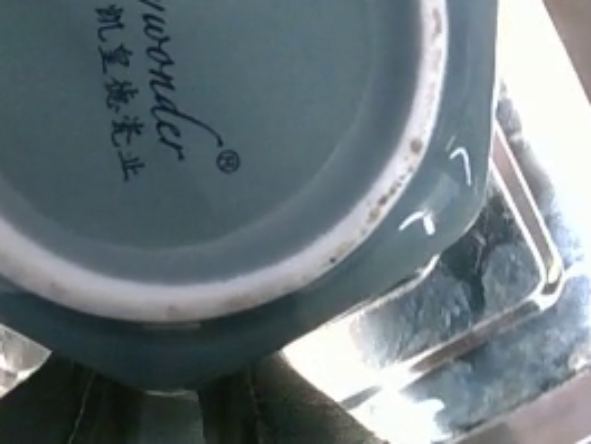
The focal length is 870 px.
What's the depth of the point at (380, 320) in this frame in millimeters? 216 mm
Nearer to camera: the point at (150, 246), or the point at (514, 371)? the point at (150, 246)
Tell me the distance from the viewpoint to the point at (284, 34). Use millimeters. 71 mm
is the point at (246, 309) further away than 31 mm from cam yes
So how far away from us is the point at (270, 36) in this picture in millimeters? 71 mm
